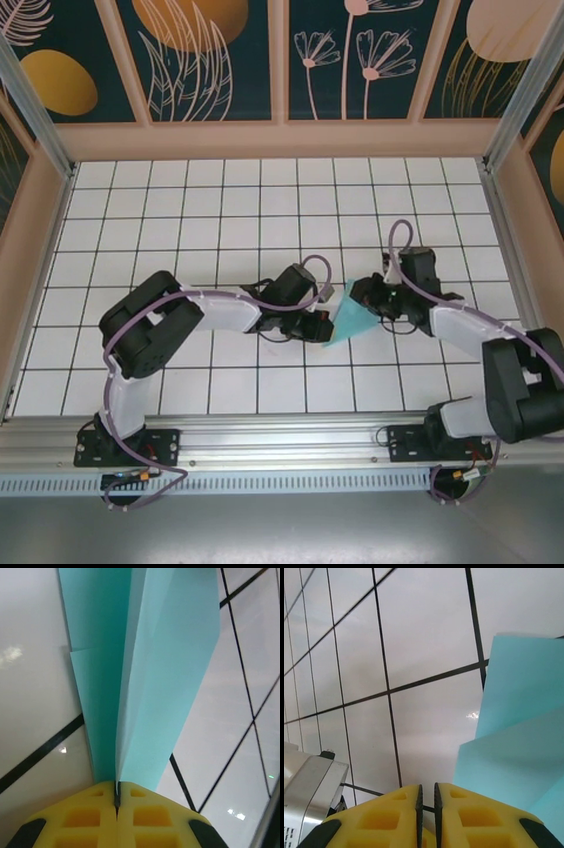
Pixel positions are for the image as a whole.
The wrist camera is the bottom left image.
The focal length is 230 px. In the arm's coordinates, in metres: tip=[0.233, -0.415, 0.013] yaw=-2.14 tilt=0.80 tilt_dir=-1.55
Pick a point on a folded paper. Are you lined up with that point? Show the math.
Folded paper: at (161, 673)
Spot straight below the gripper: (109, 789)
Offset right in the picture ≈ 0.034 m
Offset up in the picture ≈ 0.050 m
Picture right, in the arm's axes = (cos(yaw), sin(yaw)) = (cos(-2.14), sin(-2.14)) = (-0.539, -0.842)
Picture up, in the arm's axes = (-sin(yaw), cos(yaw)) = (0.842, -0.539)
Move = offset right * picture right + offset up * picture up = 0.034 * (-0.539, -0.842) + 0.050 * (0.842, -0.539) = (0.024, -0.056) m
Goal = tip + move = (0.233, -0.415) + (0.024, -0.056) = (0.257, -0.471) m
Length of the move = sqrt(0.024^2 + (-0.056)^2) = 0.061 m
Lined up (within 0.02 m)? 0.061 >= 0.02, so no
